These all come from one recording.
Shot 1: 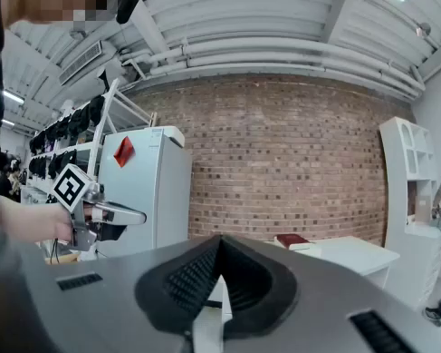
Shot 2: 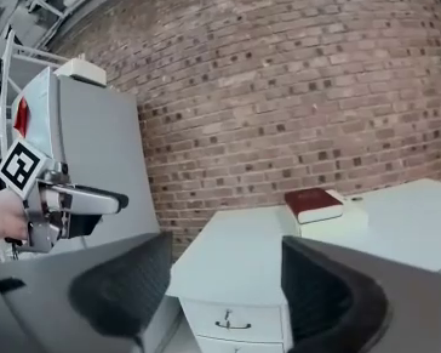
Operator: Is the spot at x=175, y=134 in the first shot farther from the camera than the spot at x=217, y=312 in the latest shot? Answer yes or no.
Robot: yes
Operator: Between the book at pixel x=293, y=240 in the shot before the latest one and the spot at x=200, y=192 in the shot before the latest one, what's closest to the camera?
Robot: the book at pixel x=293, y=240 in the shot before the latest one
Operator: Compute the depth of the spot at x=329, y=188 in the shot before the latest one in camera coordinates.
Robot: 1096 millimetres
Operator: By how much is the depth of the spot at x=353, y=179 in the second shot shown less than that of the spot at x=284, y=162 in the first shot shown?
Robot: 366 millimetres
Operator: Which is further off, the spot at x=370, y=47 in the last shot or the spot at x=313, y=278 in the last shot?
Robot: the spot at x=370, y=47 in the last shot
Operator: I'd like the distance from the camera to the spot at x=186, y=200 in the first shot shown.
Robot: 1183 millimetres
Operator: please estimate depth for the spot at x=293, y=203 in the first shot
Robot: 1142 millimetres
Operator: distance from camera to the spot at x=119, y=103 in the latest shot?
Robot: 871 millimetres
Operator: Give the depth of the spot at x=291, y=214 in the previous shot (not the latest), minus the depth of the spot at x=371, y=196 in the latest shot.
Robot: 369 millimetres
